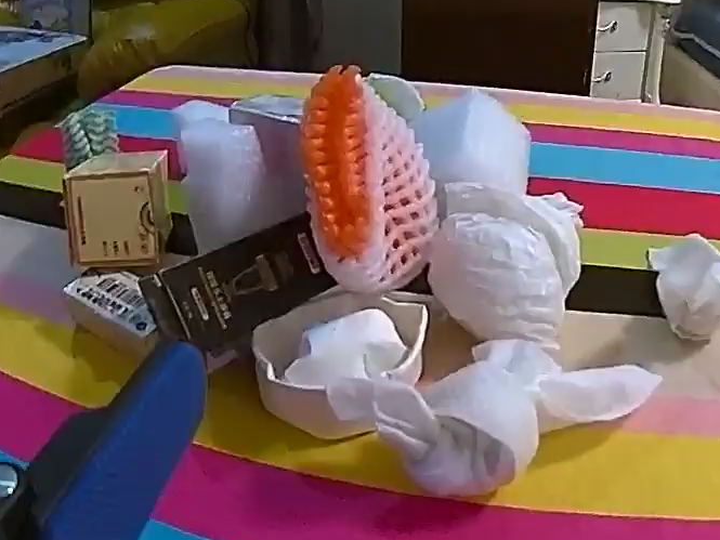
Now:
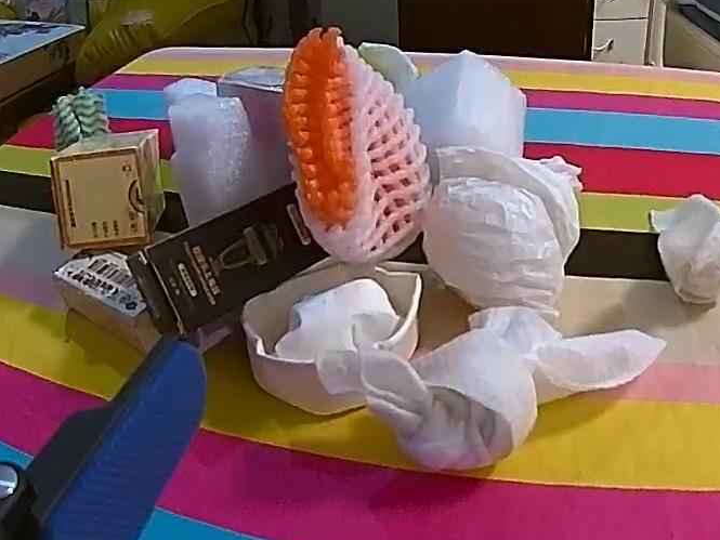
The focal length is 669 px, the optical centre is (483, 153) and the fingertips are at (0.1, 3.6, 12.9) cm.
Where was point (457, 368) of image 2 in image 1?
[463, 397]
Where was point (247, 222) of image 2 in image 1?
[259, 249]
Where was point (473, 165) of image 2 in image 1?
[480, 201]
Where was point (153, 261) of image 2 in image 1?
[167, 284]
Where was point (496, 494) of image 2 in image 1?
[498, 518]
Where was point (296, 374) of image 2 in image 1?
[305, 400]
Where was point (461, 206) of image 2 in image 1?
[468, 241]
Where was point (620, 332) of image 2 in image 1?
[619, 367]
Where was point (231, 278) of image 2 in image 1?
[242, 303]
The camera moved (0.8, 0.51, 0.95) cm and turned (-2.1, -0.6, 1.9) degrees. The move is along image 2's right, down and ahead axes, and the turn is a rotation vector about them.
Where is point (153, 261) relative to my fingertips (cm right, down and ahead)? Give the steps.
Match in image 1: (167, 284)
Lens distortion: too large to triangulate
Estimated depth ≈ 24.8 cm
Right of the camera ≈ -13.5 cm
Down from the camera ≈ 4.4 cm
From the fingertips = (right, down, depth) − fingertips = (-13.5, 4.4, 24.8) − (0.1, 3.6, 12.9) = (-13.6, 0.8, 11.9) cm
Between the fingers? no
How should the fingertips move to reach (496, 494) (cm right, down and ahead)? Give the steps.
Match in image 1: (498, 518)
Lens distortion: too large to triangulate
Estimated depth ≈ 22.4 cm
Right of the camera ≈ 0.5 cm
Down from the camera ≈ 12.6 cm
From the fingertips = (right, down, depth) − fingertips = (0.5, 12.6, 22.4) − (0.1, 3.6, 12.9) = (0.4, 9.0, 9.5) cm
Between the fingers? no
